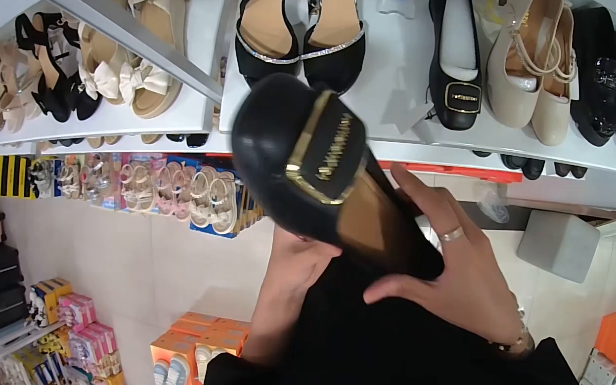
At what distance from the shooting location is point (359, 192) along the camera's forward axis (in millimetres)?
236

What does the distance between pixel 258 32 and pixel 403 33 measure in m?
0.22

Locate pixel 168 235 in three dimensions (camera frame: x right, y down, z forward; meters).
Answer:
(-0.799, 0.241, 1.601)

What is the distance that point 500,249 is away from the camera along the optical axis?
4.329 ft

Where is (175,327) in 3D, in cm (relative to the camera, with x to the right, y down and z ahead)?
(-71.0, 70.9, 139.2)

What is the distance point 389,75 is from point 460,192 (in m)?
1.16

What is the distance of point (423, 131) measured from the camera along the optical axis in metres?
0.39

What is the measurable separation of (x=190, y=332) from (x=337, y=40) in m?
1.51

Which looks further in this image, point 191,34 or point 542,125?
point 191,34

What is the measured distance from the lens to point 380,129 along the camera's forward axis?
0.40 metres

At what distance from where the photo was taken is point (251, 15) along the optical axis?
34.4 cm

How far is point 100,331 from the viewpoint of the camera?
1.54 m

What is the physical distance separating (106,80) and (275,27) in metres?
0.27

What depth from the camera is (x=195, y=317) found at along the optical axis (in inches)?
59.63

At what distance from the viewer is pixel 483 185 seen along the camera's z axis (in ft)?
4.36

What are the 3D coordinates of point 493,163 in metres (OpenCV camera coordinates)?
(0.513, -0.083, 0.733)

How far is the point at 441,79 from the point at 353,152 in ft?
0.94

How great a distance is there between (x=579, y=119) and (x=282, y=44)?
0.50 meters

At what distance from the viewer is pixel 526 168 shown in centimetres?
70.3
